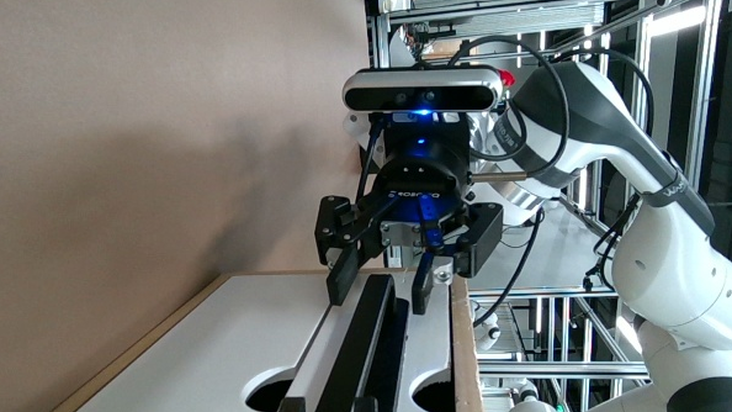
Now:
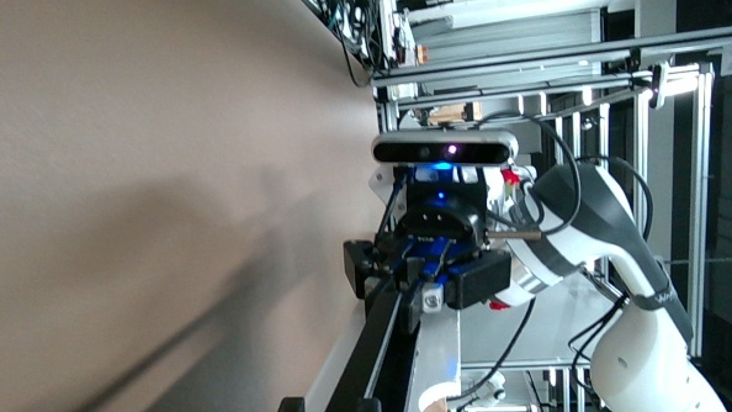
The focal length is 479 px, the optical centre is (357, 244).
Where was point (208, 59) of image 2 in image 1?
out of view
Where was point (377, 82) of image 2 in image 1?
out of view
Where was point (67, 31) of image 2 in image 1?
out of view
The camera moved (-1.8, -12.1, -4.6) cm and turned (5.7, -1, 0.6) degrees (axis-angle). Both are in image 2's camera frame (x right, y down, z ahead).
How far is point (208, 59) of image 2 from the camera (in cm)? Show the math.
Match in image 1: out of view, so can't triangulate
Estimated depth: about 41.9 cm
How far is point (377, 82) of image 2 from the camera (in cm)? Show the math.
Match in image 1: out of view, so can't triangulate
Estimated depth: about 137.8 cm
